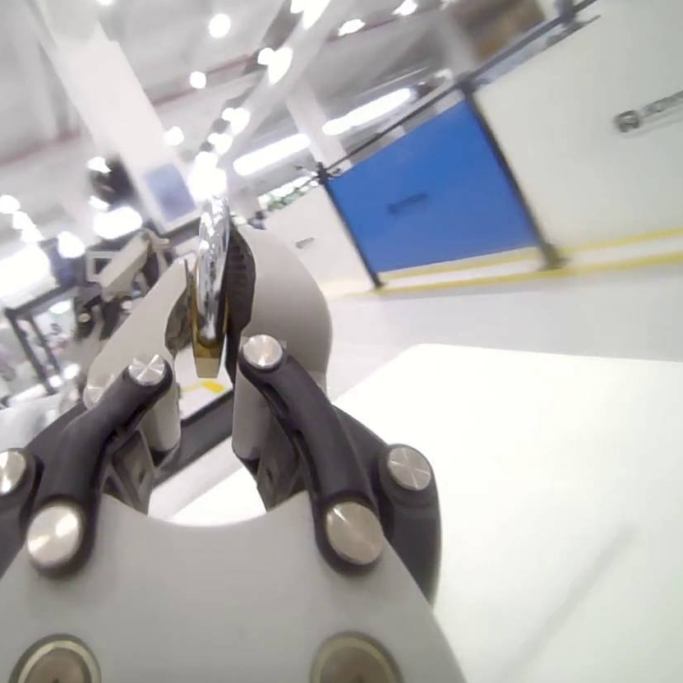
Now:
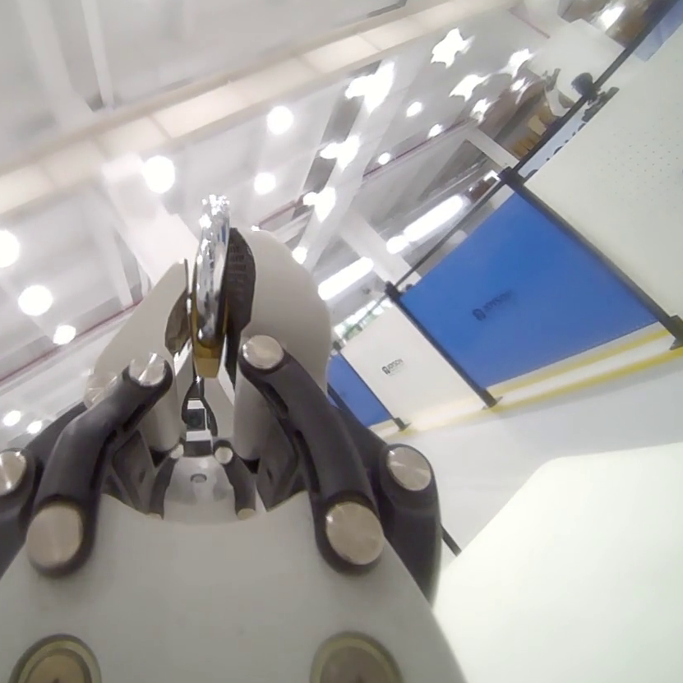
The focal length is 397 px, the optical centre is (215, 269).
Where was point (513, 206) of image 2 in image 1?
[456, 113]
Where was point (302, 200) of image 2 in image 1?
[257, 56]
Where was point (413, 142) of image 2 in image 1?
[384, 16]
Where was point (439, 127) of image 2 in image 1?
[412, 6]
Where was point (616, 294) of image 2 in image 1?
[511, 214]
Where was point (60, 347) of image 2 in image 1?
out of view
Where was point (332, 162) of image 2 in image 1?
[297, 17]
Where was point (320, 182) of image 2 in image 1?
[280, 39]
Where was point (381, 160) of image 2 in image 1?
[346, 28]
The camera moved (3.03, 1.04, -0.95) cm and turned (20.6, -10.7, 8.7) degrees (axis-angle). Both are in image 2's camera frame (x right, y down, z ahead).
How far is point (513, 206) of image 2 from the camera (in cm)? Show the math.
Same point in image 1: (456, 113)
Lens distortion: too large to triangulate
Depth by eye: about 220.6 cm
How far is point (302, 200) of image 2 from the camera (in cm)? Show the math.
Same point in image 1: (257, 56)
Lens distortion: small
Corrected for the turn = (257, 56) rotated by (-20.6, 10.7, -8.7) degrees = (305, 204)
Disparity in y = 204 - 200 = 4 px, too small to triangulate
Depth by eye: about 541.3 cm
